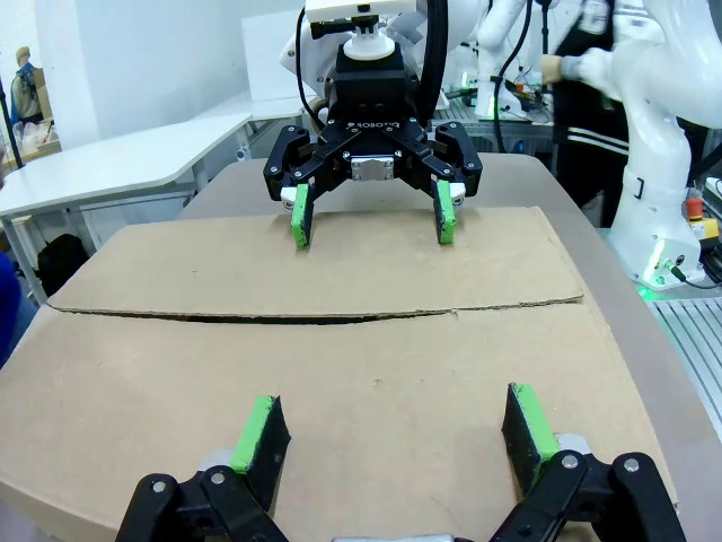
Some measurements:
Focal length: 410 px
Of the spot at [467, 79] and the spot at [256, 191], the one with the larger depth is the spot at [467, 79].
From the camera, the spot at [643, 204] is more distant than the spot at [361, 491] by 13.7 inches.
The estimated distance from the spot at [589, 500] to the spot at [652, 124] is 22.1 inches.
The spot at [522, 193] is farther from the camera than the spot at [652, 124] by 6.0 inches.
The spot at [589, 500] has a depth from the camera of 3.3 inches.
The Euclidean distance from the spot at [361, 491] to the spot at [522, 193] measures 21.9 inches.
